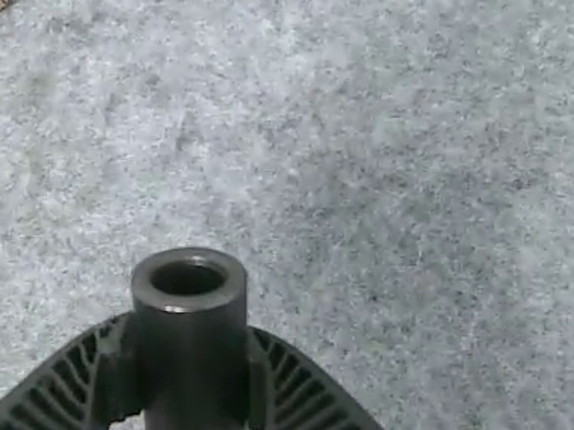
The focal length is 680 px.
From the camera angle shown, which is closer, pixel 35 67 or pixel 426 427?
pixel 426 427

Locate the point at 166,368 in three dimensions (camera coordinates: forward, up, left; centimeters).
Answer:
(11.7, -2.7, 2.1)

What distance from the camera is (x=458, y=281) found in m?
0.214

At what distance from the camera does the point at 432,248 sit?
217 mm

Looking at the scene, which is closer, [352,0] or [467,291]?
[467,291]

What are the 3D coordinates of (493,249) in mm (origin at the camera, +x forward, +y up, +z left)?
(216, -11, -63)

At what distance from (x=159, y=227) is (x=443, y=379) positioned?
10.2cm

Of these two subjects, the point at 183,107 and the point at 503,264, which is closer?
the point at 503,264

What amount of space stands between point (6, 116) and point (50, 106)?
0.017 m

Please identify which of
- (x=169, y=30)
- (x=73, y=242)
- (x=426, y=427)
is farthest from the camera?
(x=169, y=30)

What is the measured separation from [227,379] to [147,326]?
0.018 metres

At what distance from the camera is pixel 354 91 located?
235 mm

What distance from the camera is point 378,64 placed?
0.777 ft

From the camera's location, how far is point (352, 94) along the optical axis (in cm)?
23.5

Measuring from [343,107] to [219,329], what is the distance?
134 mm

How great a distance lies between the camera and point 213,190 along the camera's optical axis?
0.228m

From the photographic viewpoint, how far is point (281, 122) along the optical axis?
234 millimetres

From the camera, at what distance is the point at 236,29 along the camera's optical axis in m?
0.245

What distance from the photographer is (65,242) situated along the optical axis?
0.227m

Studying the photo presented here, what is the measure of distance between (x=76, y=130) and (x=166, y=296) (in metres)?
0.142

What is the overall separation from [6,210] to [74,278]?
3.6 centimetres

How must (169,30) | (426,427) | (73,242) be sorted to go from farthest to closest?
(169,30) → (73,242) → (426,427)

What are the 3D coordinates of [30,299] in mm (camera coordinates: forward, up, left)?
(222, -28, 86)
